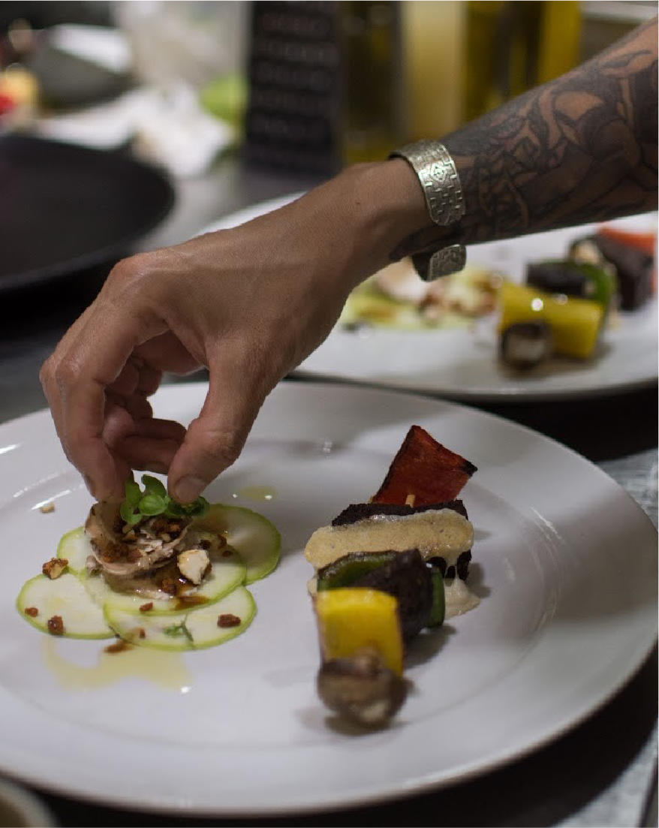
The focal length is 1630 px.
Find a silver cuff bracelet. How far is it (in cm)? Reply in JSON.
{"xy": [437, 202], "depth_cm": 72.8}
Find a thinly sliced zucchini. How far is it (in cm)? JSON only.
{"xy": [208, 590], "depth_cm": 64.9}
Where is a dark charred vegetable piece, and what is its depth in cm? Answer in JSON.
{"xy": [392, 582], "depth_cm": 59.3}
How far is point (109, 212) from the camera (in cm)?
104.6
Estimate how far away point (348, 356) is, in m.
0.86
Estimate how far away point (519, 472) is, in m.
0.71
